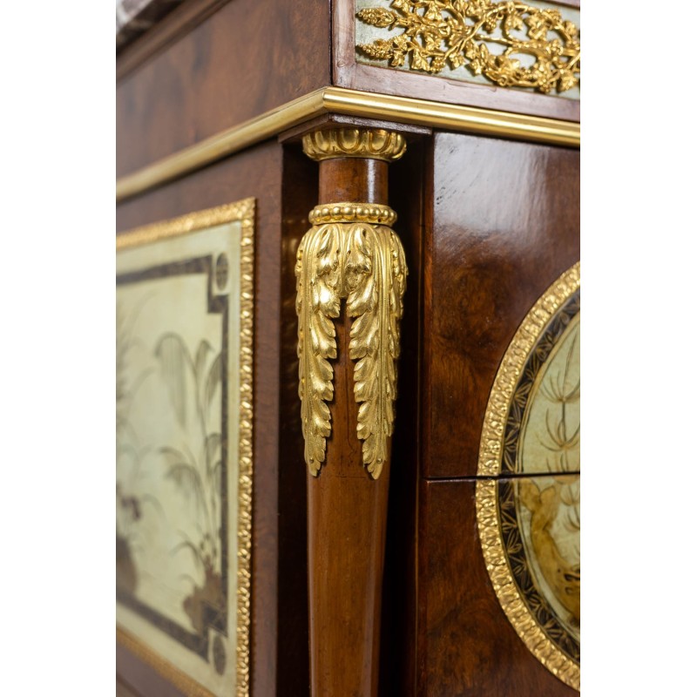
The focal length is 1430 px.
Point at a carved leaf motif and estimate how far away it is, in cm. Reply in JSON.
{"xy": [316, 333], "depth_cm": 82.3}
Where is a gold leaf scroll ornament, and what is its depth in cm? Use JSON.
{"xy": [371, 334], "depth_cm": 81.7}
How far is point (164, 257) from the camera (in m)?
1.05
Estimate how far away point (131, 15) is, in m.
1.05
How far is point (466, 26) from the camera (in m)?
0.86
